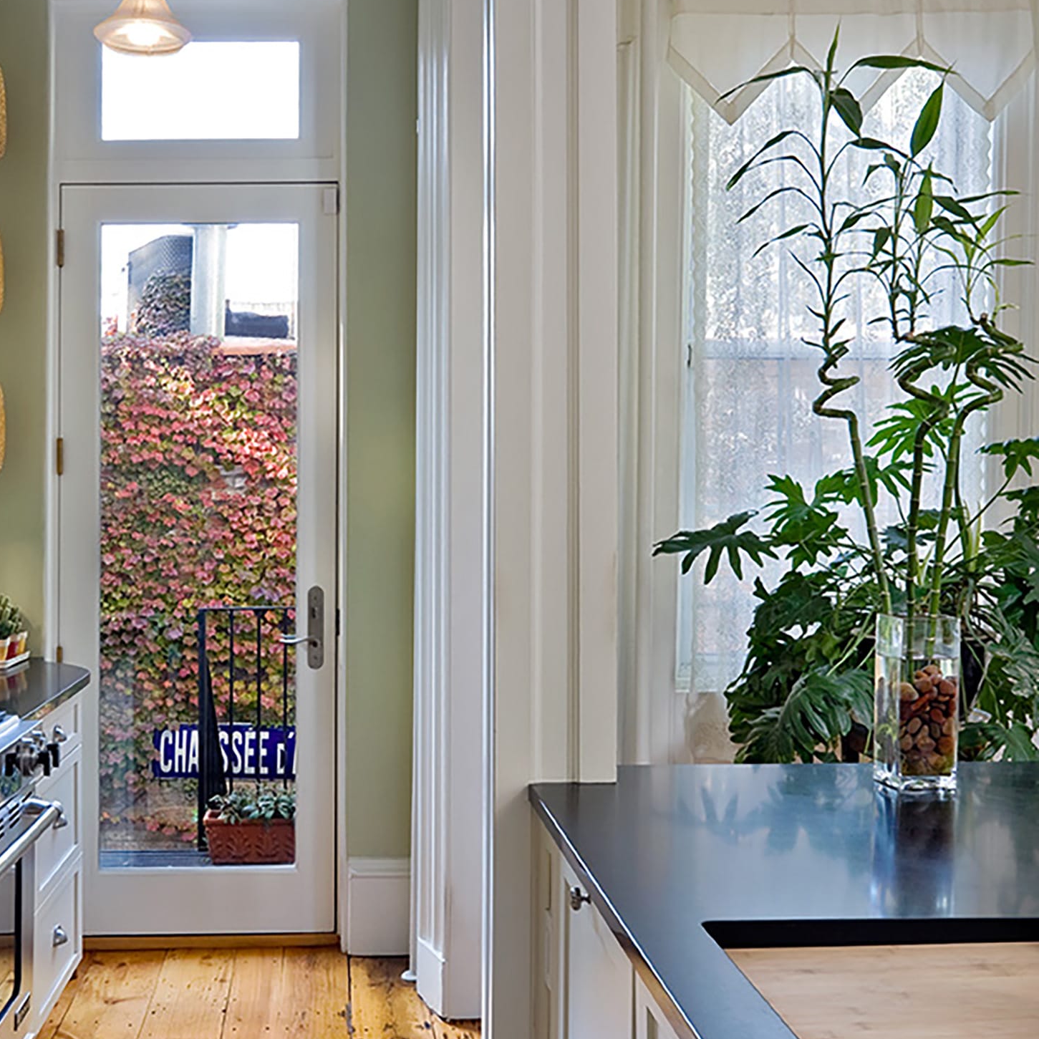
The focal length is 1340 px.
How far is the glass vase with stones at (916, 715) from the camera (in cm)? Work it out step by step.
Endpoints: (918, 615), (915, 792)
Real size ≈ 25.1 cm
Apparent size = √((918 − 915)² + (792 − 615)²) = 177 px
Depth = focal length × real size ÷ apparent size = 1340 × 25.1 ÷ 177 = 190.0 cm
